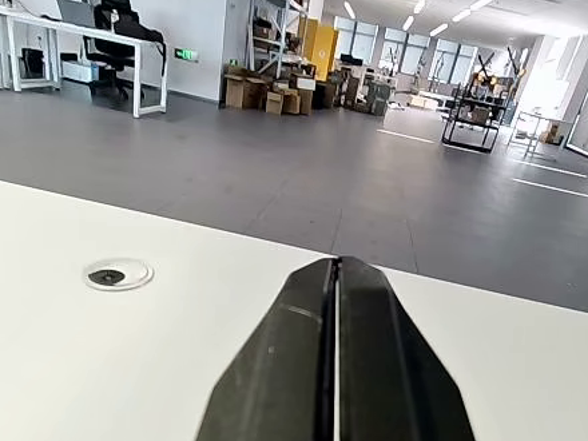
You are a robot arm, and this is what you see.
Tell me the distance between the camera and the spot at pixel (x=123, y=408). In m, please.
Answer: ~0.260 metres
Tell me the distance between the camera and the spot at pixel (x=4, y=300). In m, please.
Answer: ~0.342 metres
Tell me the distance between the camera and the spot at pixel (x=19, y=222). In m, please.
Answer: ~0.457 metres
Tell me the distance between the camera and the spot at pixel (x=460, y=428). In m, please.
Answer: ~0.055 metres
